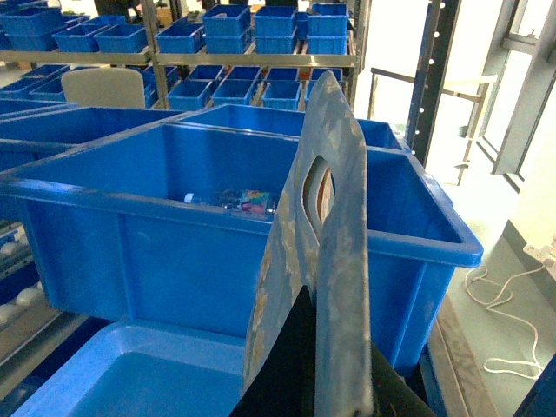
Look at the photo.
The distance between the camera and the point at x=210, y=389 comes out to 34.5 centimetres.
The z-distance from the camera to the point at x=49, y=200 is 33.1 centimetres.
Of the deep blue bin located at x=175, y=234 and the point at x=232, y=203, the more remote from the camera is the point at x=232, y=203.
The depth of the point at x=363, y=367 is 6.3 centimetres.
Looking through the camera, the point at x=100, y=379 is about 35.2 centimetres away.
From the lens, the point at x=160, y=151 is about 63.9 centimetres away.
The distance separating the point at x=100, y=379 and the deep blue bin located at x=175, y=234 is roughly 17.2 centimetres.
